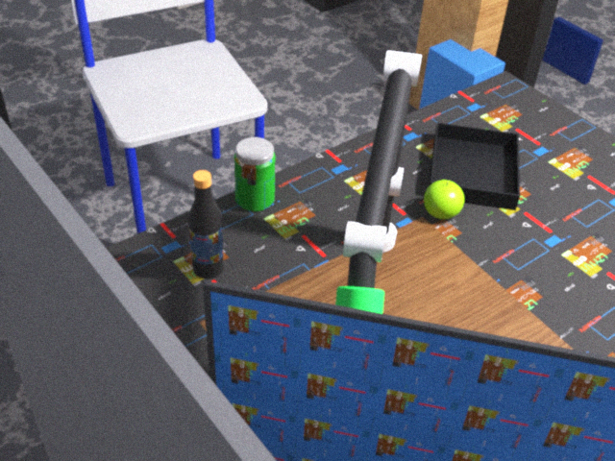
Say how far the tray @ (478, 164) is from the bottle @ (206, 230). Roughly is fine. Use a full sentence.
The tray @ (478, 164) and the bottle @ (206, 230) sit about 70 cm from each other.
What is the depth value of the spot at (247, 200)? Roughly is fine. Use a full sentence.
The distance from the camera to the spot at (247, 200) is 163 cm.
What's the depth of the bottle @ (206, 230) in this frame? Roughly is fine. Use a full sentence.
The z-distance from the camera to the bottle @ (206, 230) is 142 cm.
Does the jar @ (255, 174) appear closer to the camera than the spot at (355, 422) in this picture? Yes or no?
no
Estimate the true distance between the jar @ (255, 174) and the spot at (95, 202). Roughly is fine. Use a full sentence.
The distance of the jar @ (255, 174) from the spot at (95, 202) is about 117 cm.
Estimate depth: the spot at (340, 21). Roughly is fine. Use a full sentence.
Looking through the camera, the spot at (340, 21) is about 352 cm away.
